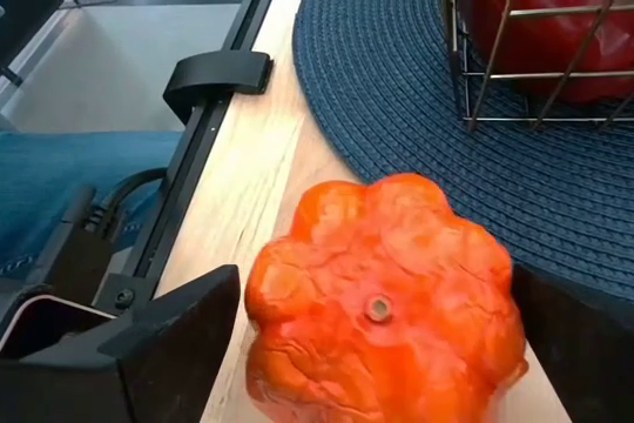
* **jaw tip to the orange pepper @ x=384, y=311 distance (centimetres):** 2.4
